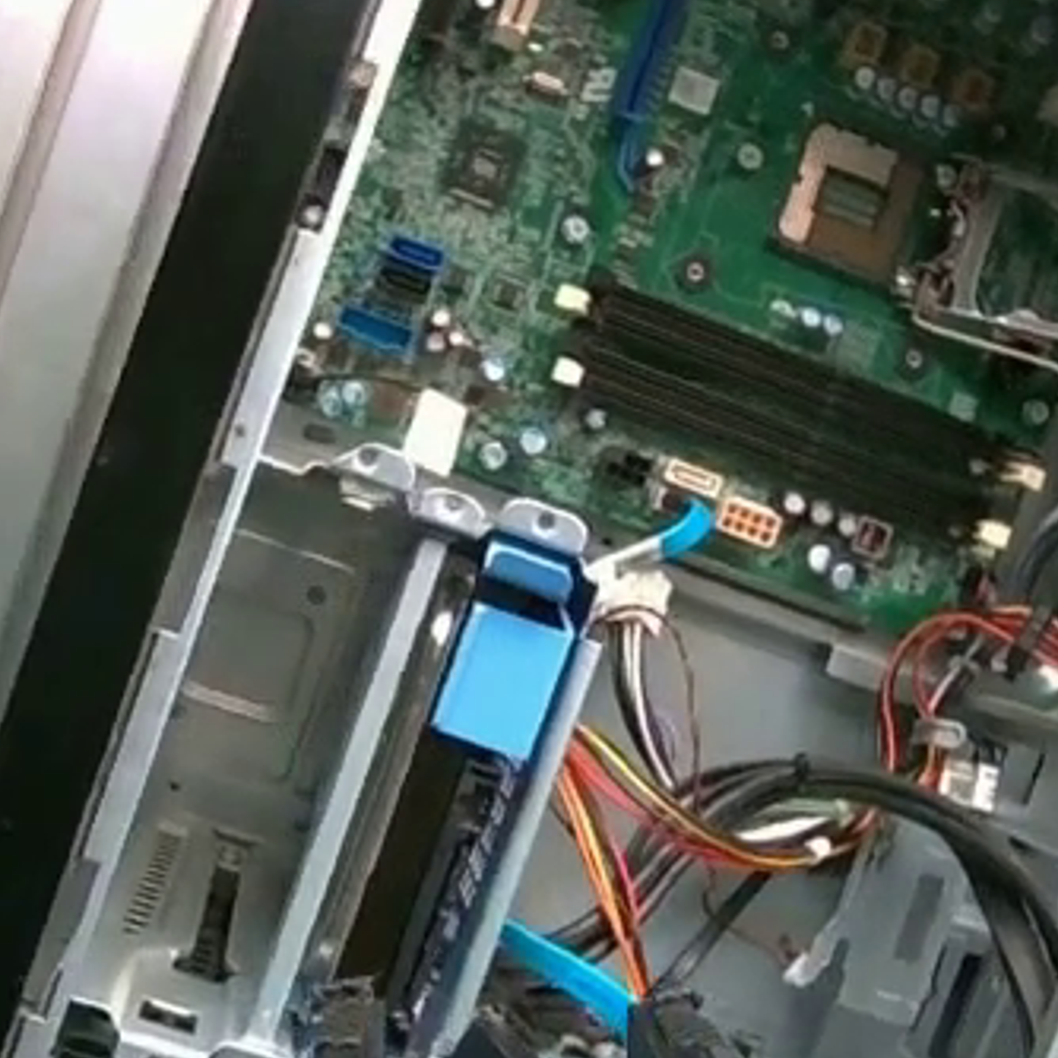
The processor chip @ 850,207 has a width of 1.5 in.
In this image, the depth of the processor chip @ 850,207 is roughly 15.2 in.
